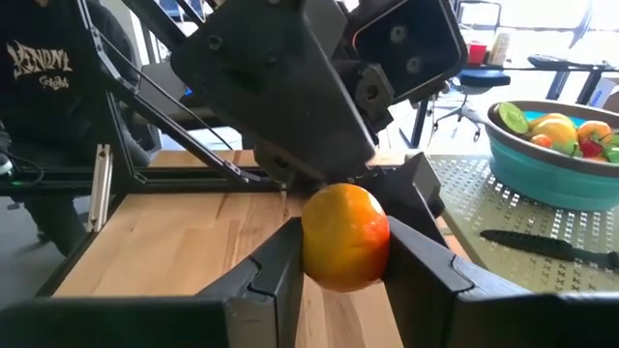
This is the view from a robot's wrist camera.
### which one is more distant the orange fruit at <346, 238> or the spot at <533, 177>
spot at <533, 177>

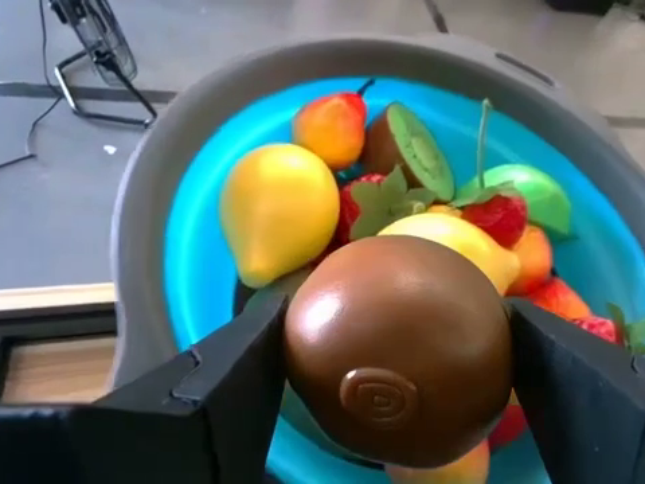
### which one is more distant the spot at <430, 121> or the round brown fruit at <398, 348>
spot at <430, 121>

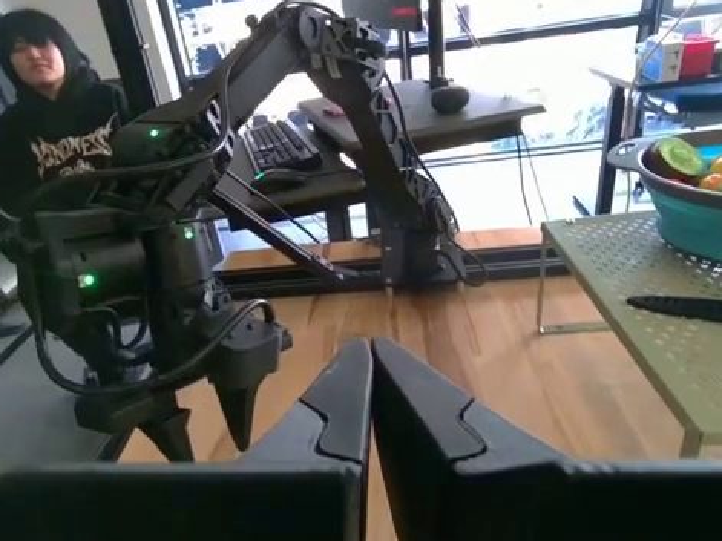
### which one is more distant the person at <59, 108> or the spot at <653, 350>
person at <59, 108>

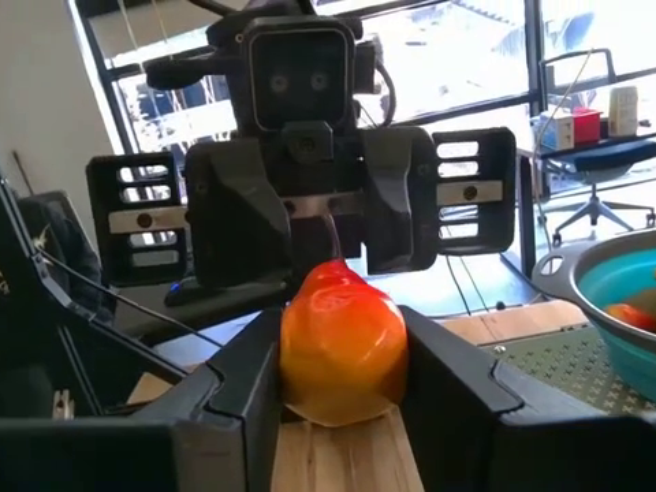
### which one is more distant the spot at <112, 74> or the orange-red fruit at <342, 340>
spot at <112, 74>

